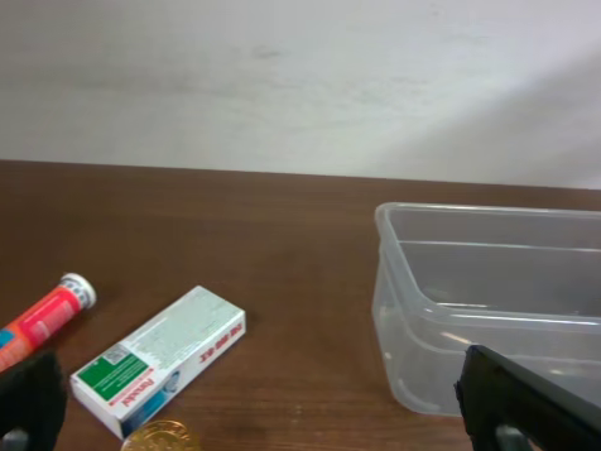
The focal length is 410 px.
Give me the depth of the spot at pixel (291, 423). I need it in inches.
11

What's the camera depth reading for the spot at pixel (96, 106) in inches?
23

Could you estimate how far the spot at pixel (222, 399) is from the camera in inches?
11

